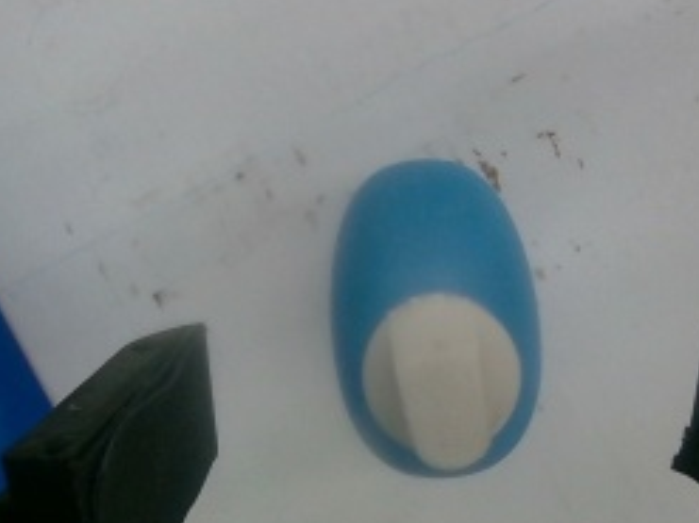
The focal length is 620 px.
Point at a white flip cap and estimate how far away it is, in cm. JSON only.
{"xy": [440, 363], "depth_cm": 11.9}
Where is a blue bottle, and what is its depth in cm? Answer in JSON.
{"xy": [434, 303], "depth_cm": 12.7}
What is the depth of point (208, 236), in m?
0.31
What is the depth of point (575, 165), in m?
0.30
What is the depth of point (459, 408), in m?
0.12
